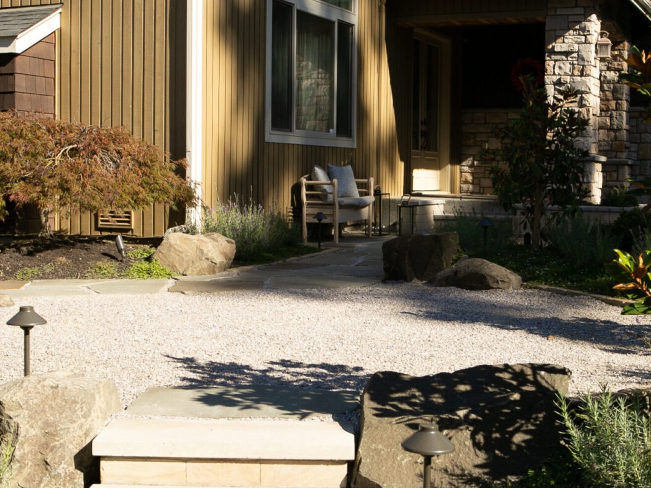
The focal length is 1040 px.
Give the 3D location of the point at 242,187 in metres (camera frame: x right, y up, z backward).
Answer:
(-0.86, 0.58, -10.71)

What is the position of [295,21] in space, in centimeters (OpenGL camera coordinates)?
(-33, 248, -1156)

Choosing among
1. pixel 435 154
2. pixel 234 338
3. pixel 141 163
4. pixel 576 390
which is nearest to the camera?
pixel 576 390

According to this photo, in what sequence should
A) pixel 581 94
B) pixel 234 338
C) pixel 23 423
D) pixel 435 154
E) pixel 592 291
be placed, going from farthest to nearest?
pixel 435 154 → pixel 581 94 → pixel 592 291 → pixel 234 338 → pixel 23 423

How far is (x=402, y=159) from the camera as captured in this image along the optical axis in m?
14.5

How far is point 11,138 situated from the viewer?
901 centimetres

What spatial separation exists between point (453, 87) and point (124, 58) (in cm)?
764

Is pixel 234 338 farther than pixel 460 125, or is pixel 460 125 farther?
pixel 460 125

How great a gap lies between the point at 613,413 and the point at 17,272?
6124 millimetres

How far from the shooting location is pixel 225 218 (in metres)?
9.94

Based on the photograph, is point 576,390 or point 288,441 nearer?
point 288,441

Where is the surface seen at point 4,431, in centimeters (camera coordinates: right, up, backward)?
(-127, -74, -407)

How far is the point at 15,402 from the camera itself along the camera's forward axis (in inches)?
160

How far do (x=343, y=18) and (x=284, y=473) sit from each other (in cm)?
916

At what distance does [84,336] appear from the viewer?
20.3ft

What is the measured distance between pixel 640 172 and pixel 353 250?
6.73 m

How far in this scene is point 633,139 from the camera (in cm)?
1580

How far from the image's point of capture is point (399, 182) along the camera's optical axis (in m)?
14.5

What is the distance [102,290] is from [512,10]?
741 centimetres

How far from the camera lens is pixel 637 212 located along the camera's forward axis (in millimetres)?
7512

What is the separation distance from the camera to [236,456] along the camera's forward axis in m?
4.08

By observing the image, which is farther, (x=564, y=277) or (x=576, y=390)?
(x=564, y=277)

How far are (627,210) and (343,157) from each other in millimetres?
3961
